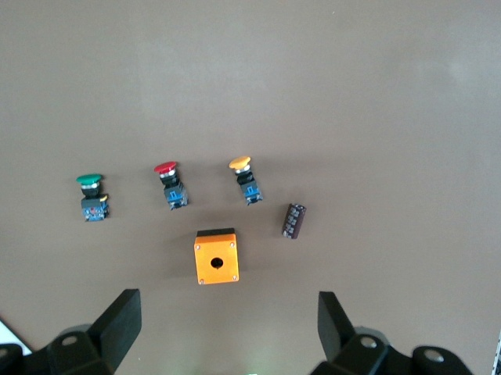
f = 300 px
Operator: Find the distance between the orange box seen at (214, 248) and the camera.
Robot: 52.0 centimetres
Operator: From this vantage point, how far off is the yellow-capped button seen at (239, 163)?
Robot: 51.5 centimetres
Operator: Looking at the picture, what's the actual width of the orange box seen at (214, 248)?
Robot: 7.3 centimetres
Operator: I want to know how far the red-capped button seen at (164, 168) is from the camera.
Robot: 50.7 centimetres
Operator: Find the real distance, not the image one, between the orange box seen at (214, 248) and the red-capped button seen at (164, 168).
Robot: 16.0 centimetres
